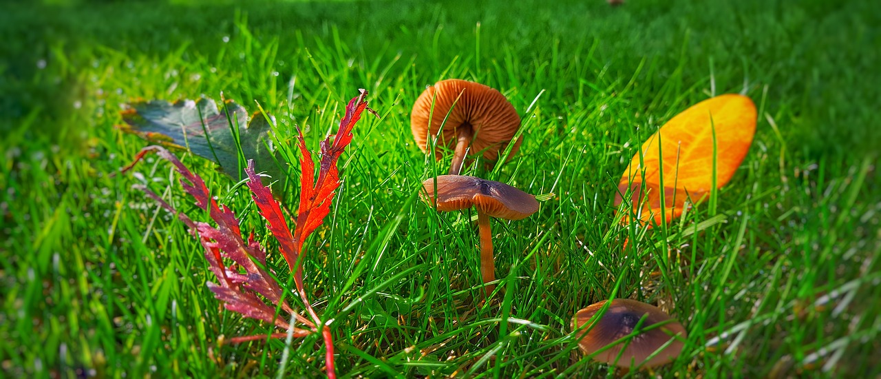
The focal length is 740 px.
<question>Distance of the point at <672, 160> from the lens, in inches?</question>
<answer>9.8 in.</answer>
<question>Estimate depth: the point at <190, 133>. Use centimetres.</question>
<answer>23.7 cm.</answer>
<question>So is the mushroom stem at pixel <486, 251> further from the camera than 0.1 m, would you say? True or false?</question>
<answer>True.</answer>
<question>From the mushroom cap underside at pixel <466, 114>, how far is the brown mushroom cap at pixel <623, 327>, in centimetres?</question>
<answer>10.4 cm.</answer>
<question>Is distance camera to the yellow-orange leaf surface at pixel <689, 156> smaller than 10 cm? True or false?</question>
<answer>False.</answer>
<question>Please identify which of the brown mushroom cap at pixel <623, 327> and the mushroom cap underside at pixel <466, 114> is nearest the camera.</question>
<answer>The brown mushroom cap.</answer>
